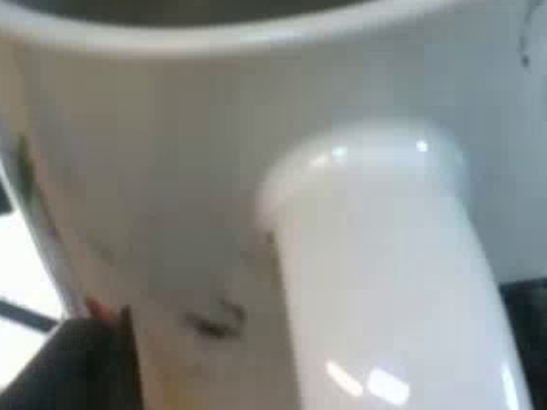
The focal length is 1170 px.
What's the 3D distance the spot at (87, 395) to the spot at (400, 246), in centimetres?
3.8

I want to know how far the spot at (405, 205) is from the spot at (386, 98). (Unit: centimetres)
1.3

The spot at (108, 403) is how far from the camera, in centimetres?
12.0

